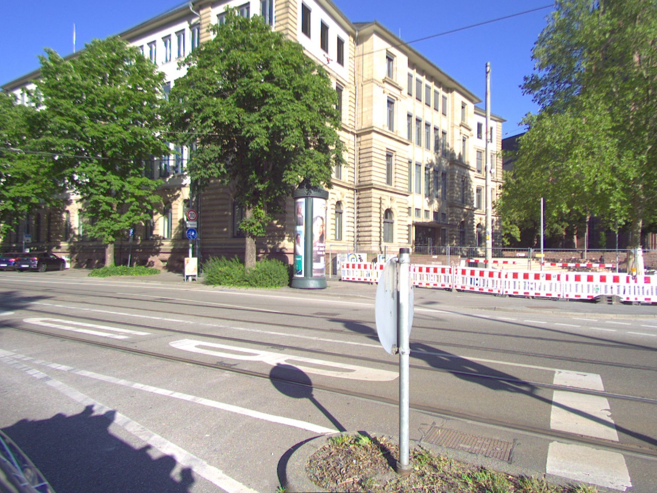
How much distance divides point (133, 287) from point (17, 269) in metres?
18.4

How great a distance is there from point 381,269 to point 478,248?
115 feet

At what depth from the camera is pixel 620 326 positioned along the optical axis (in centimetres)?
932

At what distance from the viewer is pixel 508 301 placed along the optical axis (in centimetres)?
1459

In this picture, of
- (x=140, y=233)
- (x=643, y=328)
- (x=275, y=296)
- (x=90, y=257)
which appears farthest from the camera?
(x=90, y=257)

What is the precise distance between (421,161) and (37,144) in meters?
30.4

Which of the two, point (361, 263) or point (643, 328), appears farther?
point (361, 263)

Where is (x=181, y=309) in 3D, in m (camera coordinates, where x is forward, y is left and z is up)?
(11.12, 3.98, -1.67)

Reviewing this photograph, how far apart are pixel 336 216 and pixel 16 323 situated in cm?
2471

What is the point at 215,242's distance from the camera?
2872 cm

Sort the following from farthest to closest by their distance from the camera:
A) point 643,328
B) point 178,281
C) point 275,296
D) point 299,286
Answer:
1. point 178,281
2. point 299,286
3. point 275,296
4. point 643,328

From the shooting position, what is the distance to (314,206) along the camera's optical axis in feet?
59.9

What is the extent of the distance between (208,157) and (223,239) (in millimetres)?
12634

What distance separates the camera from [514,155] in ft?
98.7

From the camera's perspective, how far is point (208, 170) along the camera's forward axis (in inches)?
745

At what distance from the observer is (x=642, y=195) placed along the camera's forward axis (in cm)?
2785

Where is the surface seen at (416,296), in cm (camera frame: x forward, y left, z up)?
(1663, -359, -195)

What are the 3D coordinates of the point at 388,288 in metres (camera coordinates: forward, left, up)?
(19.73, -2.88, -1.96)

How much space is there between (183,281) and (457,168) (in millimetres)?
32129

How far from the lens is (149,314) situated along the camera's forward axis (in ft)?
33.0

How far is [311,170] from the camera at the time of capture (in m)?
17.8

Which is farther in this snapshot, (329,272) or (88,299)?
(329,272)

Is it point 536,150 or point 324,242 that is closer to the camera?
point 324,242
